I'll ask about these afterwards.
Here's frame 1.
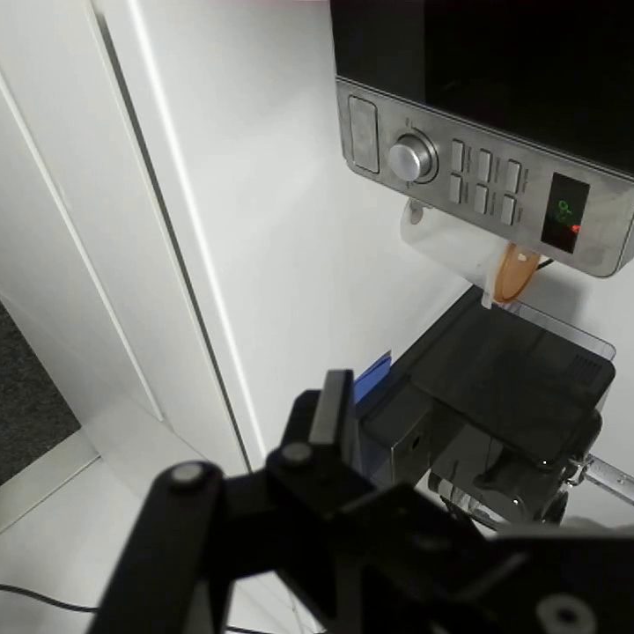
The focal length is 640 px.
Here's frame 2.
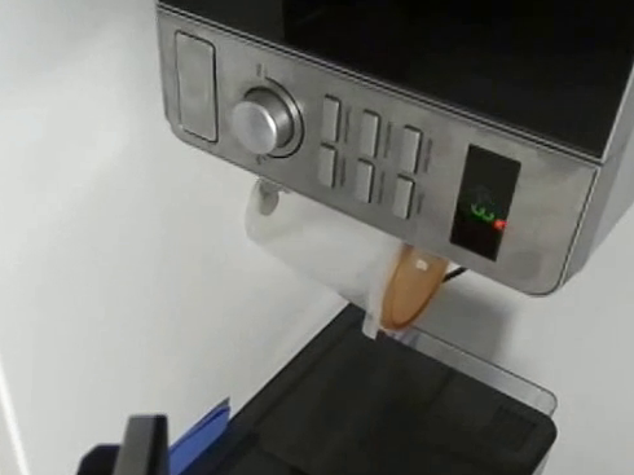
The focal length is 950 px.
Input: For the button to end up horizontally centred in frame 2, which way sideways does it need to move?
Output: right
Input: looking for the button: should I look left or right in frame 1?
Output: right
